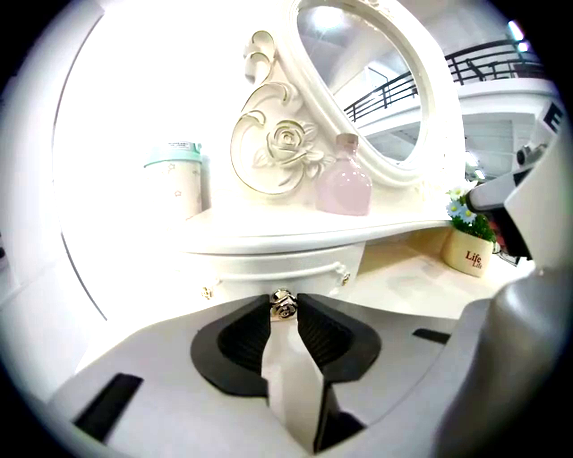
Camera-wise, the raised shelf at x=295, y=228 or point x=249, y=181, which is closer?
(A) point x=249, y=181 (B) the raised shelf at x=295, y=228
(B) the raised shelf at x=295, y=228

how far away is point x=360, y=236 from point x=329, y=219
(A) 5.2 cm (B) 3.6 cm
(B) 3.6 cm

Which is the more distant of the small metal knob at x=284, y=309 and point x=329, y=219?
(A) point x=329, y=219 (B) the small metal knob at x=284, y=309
(A) point x=329, y=219

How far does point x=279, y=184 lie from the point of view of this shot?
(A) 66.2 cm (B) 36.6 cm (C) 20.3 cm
(C) 20.3 cm

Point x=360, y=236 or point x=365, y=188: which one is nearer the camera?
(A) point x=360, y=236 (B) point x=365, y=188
(A) point x=360, y=236

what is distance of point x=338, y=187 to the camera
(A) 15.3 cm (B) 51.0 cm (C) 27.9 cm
(A) 15.3 cm

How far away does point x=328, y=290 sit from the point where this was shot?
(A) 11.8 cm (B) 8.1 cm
(A) 11.8 cm

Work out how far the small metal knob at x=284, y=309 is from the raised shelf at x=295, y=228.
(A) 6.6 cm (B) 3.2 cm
(A) 6.6 cm

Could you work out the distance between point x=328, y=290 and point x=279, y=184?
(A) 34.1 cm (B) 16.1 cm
(B) 16.1 cm

